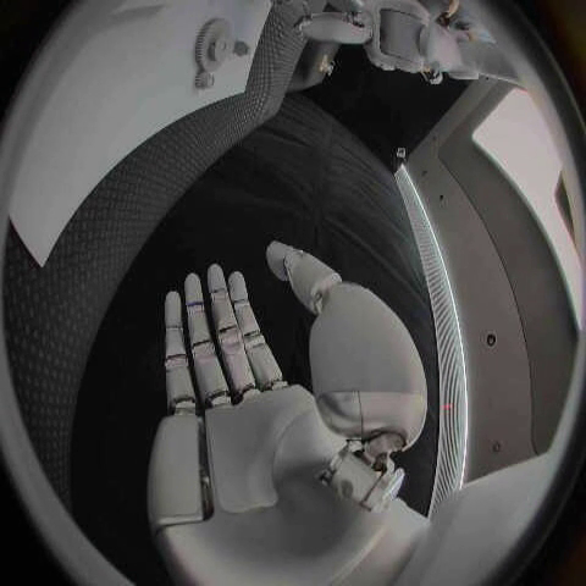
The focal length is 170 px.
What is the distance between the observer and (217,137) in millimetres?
262

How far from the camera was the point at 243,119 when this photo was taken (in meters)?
0.325

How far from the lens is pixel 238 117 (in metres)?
0.296

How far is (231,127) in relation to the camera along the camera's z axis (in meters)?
0.292
